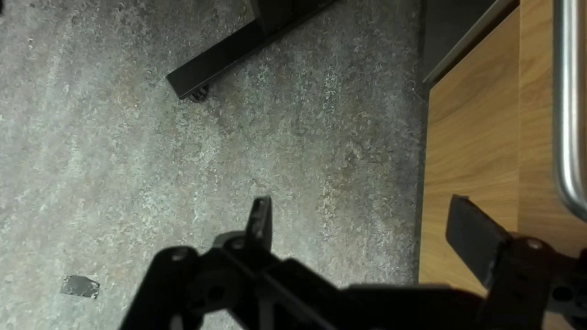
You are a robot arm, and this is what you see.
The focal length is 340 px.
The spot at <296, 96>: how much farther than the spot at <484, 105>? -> 36.8 centimeters
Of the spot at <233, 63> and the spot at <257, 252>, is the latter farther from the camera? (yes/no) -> No
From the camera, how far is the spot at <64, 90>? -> 92.2 centimeters
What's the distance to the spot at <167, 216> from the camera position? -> 86.4 centimeters
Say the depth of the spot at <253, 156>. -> 87.0 centimeters
